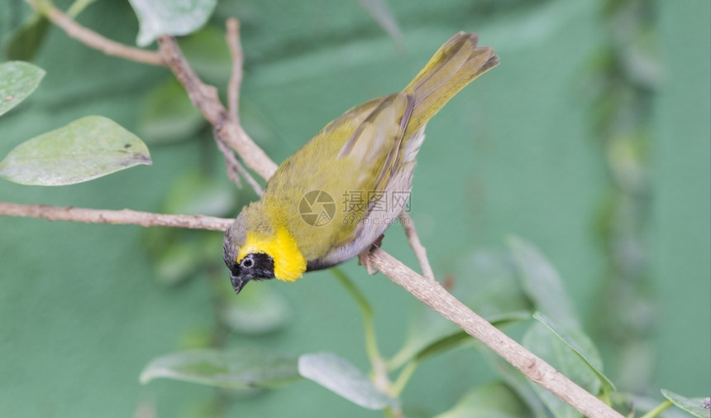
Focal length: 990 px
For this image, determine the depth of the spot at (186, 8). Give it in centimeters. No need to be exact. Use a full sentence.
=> The estimated depth of the spot at (186, 8) from the camera is 27cm.
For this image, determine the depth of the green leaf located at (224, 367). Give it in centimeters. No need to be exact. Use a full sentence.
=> The estimated depth of the green leaf located at (224, 367) from the camera is 32cm.
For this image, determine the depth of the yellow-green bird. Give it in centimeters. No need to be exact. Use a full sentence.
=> The estimated depth of the yellow-green bird from the camera is 35cm.
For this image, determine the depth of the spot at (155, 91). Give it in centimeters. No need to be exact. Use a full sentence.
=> The estimated depth of the spot at (155, 91) from the camera is 37cm.
